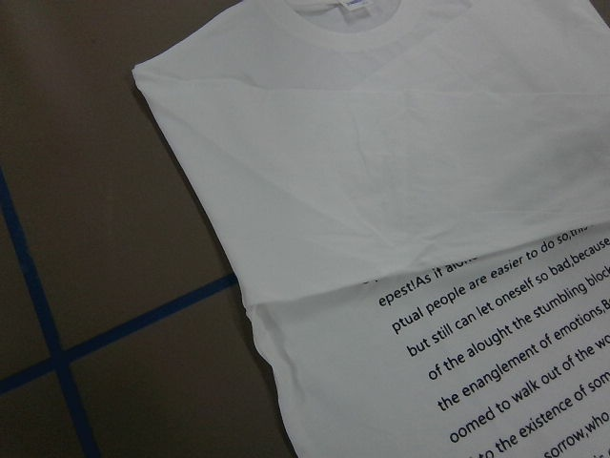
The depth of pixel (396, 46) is 464 mm.
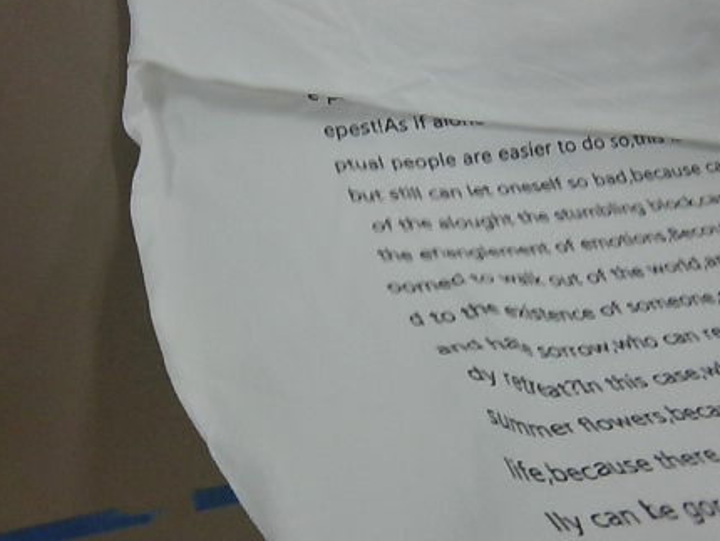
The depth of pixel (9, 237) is 380 mm.
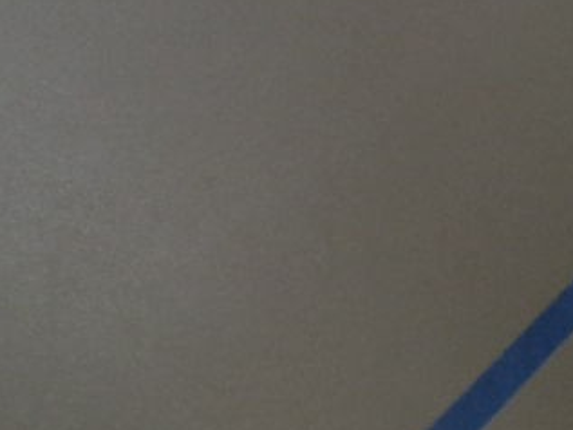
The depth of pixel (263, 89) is 273 mm.
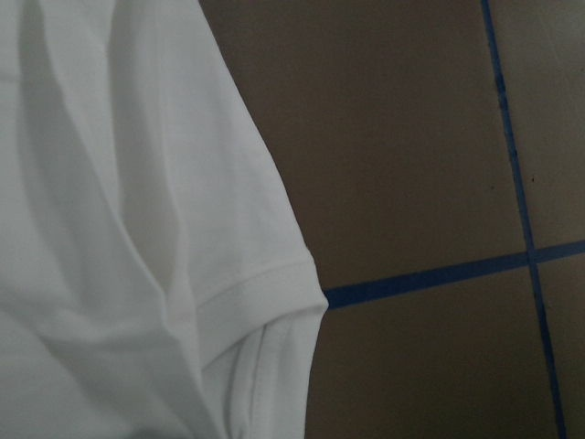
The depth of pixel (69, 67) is 155 mm.
